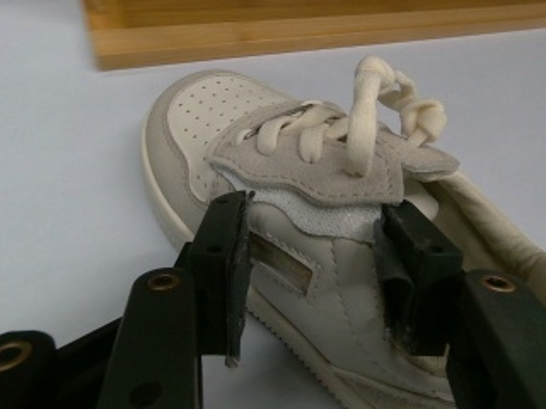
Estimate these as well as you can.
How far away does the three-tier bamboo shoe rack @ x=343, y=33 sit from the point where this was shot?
The camera is 9.3 inches from the three-tier bamboo shoe rack @ x=343, y=33.
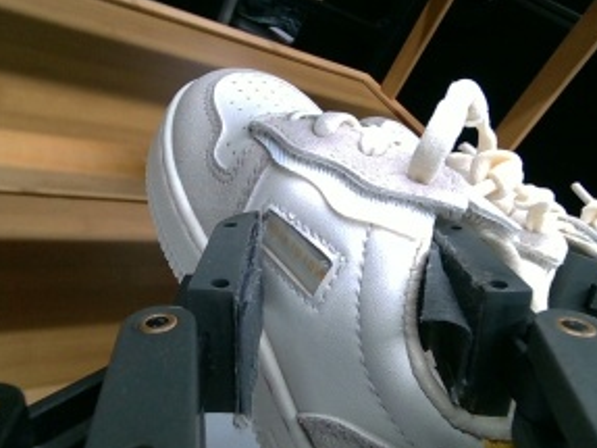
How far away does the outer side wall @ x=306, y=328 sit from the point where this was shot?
The camera is 3.5 inches from the outer side wall @ x=306, y=328.
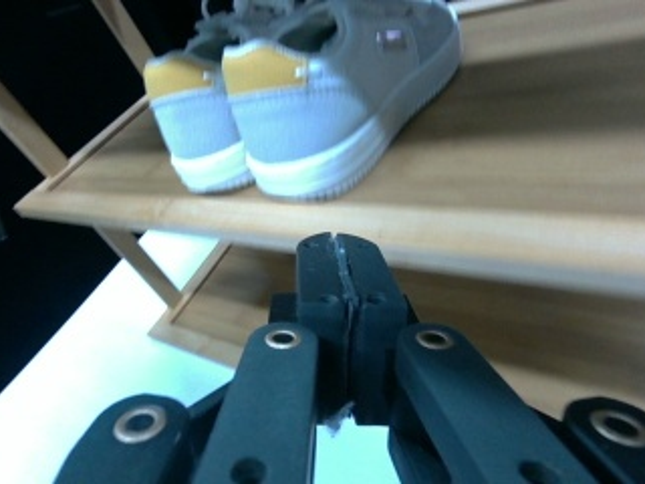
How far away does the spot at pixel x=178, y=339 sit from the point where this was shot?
The camera is 16.8 inches from the spot at pixel x=178, y=339.
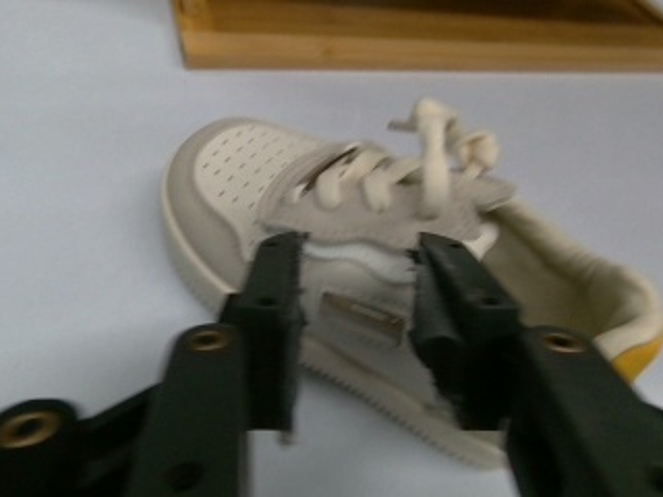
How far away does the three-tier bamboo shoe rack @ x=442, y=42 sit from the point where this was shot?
The camera is 11.8 inches from the three-tier bamboo shoe rack @ x=442, y=42.
